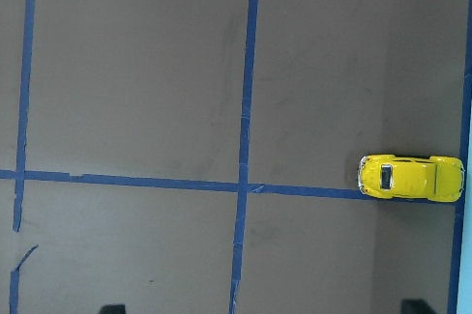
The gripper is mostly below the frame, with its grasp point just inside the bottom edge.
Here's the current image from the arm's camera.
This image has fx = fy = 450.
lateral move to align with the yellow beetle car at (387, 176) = 14.9 centimetres to the right
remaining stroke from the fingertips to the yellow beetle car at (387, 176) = 29.8 centimetres
